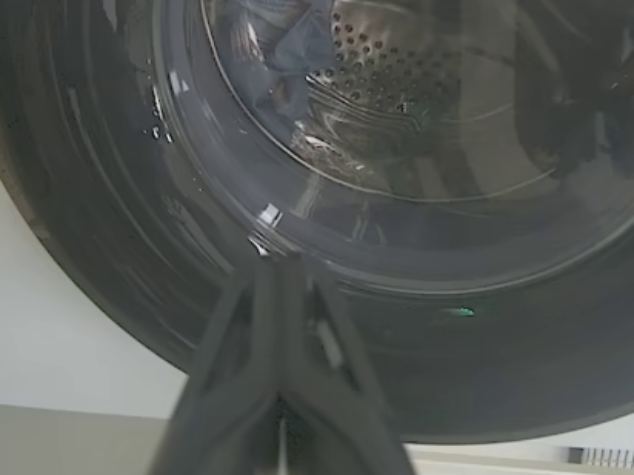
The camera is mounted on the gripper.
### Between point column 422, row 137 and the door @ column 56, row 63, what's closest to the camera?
the door @ column 56, row 63

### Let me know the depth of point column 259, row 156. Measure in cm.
~45.0 cm

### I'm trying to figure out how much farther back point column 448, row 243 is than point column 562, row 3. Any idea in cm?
~6.9 cm

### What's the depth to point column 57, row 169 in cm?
~39.4 cm

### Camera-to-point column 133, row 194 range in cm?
~41.0 cm

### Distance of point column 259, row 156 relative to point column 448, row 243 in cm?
~12.3 cm

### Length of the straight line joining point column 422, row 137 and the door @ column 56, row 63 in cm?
~20.4 cm

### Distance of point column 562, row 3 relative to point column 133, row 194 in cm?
~24.8 cm

